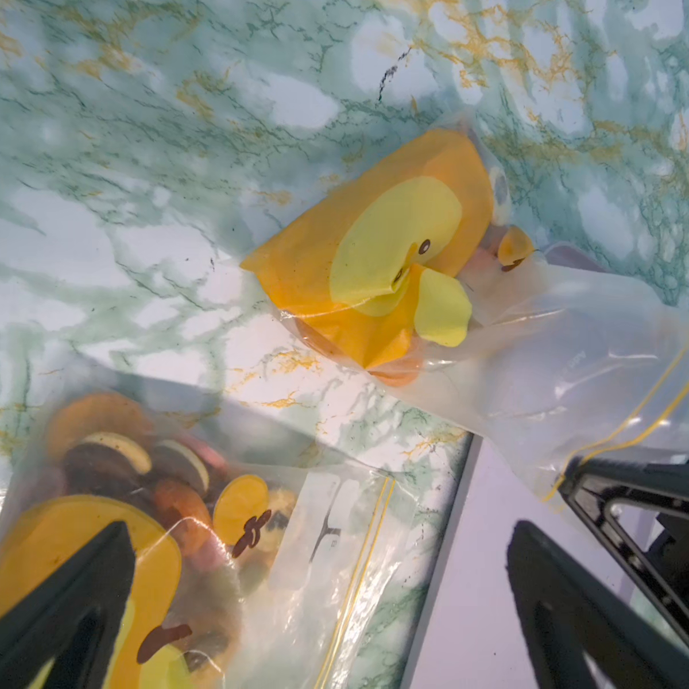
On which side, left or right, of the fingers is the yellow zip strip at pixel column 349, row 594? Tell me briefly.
Right, I think.
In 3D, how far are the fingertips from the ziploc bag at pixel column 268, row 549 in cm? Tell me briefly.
roughly 11.3 cm
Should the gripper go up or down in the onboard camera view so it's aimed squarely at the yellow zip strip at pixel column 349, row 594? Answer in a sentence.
Move down in the image.
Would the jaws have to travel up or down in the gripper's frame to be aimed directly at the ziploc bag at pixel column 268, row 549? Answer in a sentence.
It's down.
